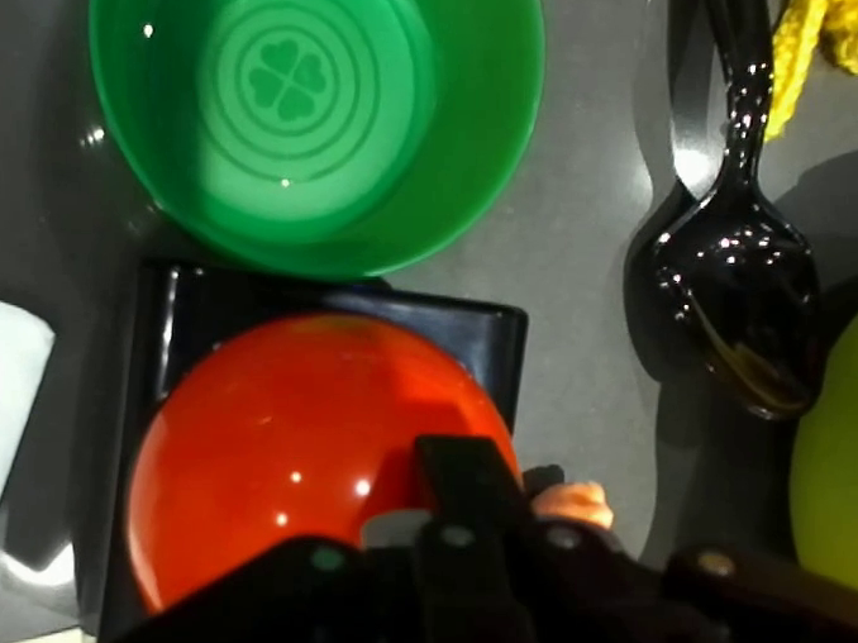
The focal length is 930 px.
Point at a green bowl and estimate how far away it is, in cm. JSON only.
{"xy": [319, 72], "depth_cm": 27.9}
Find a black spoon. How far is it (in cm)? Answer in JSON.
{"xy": [734, 272], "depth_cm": 30.1}
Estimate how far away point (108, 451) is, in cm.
28.1
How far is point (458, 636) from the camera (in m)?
0.10
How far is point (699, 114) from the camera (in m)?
0.32
